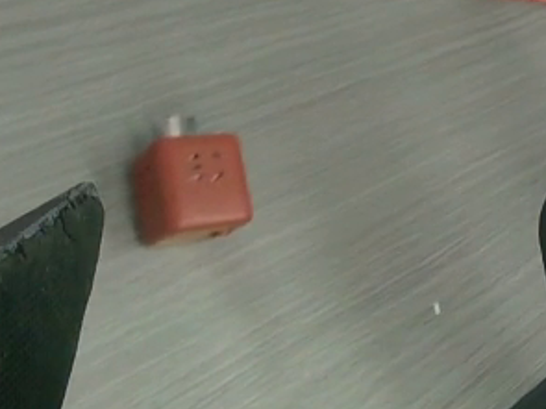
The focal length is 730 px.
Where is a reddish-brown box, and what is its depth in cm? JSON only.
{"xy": [191, 197], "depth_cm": 42.6}
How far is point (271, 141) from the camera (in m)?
0.534
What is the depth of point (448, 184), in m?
0.610
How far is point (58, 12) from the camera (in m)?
0.481
